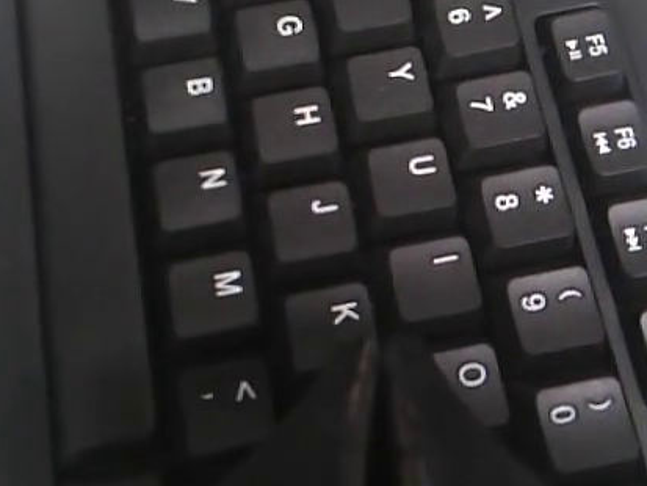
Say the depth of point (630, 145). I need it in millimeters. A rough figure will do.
Approx. 137 mm.
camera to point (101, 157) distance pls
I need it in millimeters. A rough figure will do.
Approx. 143 mm.
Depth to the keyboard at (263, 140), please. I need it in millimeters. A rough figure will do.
Approx. 142 mm.
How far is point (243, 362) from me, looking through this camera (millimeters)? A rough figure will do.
Approx. 132 mm.
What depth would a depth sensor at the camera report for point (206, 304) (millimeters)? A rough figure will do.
Approx. 135 mm.
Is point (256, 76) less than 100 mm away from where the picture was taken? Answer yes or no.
No.
